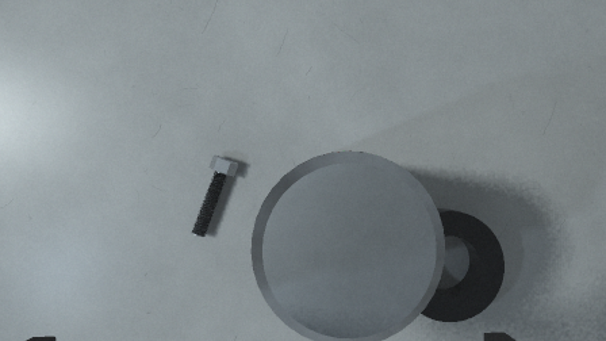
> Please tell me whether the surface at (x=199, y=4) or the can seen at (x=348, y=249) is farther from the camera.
The surface at (x=199, y=4).
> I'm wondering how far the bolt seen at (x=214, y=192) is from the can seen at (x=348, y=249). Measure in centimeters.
13.0 centimeters.
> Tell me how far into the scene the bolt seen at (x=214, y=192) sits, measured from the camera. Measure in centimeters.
29.3 centimeters.
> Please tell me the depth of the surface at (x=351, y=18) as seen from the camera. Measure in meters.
0.301 meters.
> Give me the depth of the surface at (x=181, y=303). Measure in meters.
0.302 meters.
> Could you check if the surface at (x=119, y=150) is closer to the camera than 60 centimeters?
Yes.
